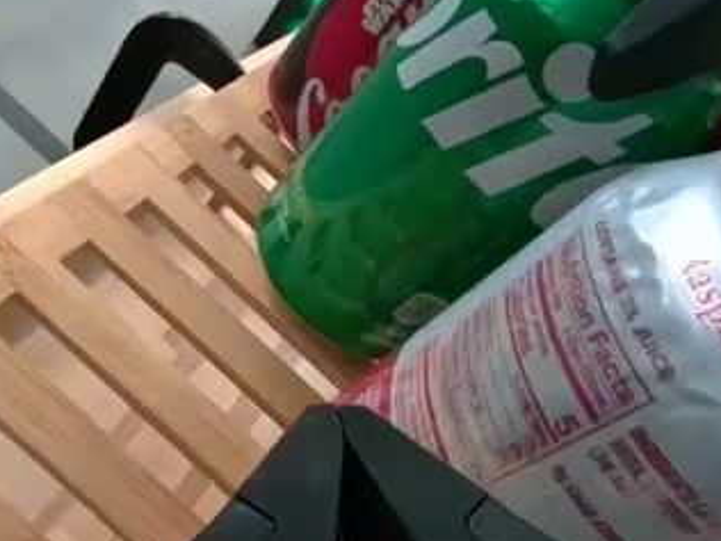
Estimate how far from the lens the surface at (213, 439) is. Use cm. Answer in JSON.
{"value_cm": 17.6}
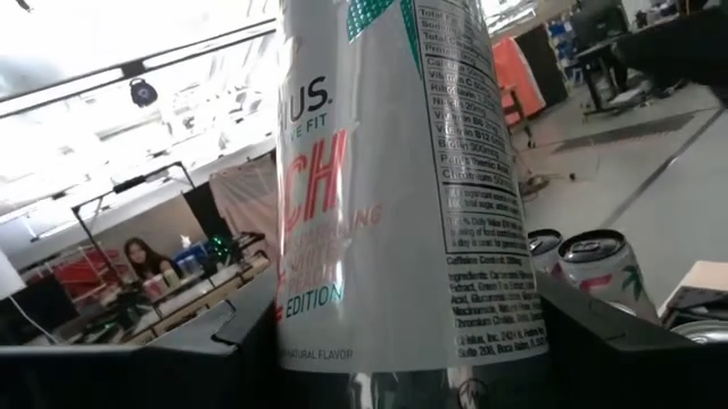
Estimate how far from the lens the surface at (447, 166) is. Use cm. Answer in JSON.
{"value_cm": 6.8}
